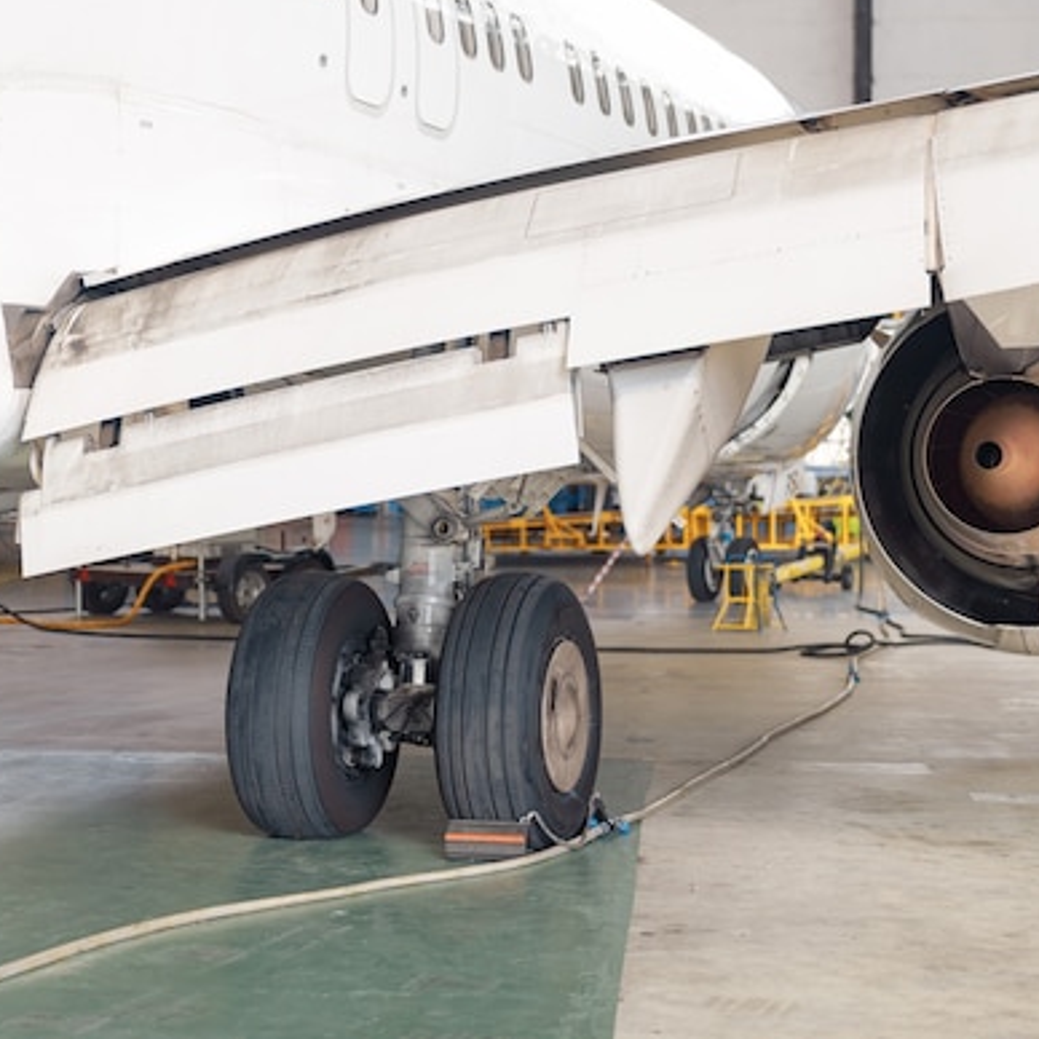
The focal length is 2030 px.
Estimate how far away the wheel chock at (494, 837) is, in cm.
646.9
